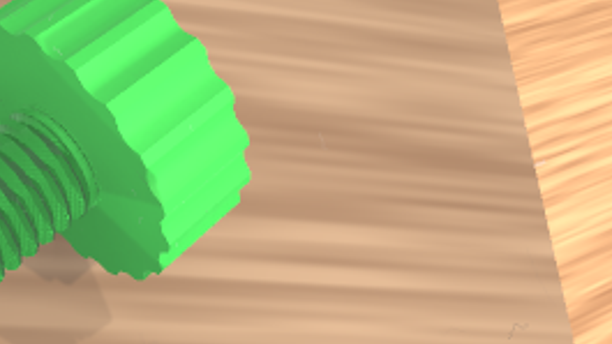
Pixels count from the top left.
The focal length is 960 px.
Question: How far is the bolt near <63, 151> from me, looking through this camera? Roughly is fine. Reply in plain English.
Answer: About 5 inches from the camera.

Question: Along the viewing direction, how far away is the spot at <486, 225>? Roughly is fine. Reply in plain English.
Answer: It's about 8 inches away.

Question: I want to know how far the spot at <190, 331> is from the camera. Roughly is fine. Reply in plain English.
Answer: Roughly 7 inches.

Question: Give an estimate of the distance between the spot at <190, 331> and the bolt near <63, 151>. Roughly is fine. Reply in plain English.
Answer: It's about 2 inches.

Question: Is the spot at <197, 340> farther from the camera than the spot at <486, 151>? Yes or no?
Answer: no

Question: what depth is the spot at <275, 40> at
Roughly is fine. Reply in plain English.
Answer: Maybe 8 inches.

